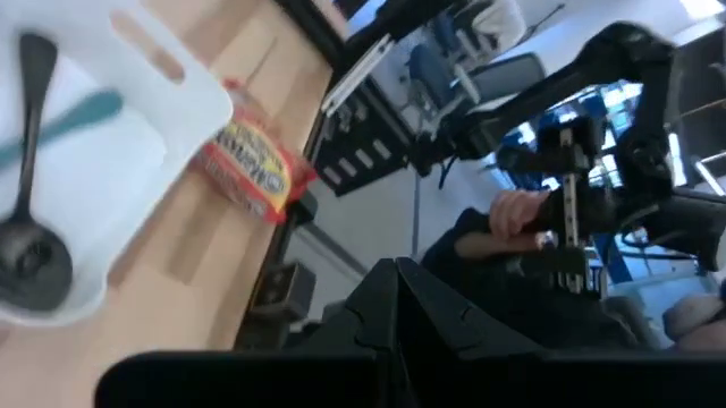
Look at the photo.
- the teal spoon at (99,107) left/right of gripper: left
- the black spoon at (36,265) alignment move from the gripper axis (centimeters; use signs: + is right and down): -18.7, 4.1
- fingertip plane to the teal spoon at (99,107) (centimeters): 18.9
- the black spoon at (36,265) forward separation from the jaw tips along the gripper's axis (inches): 3.0
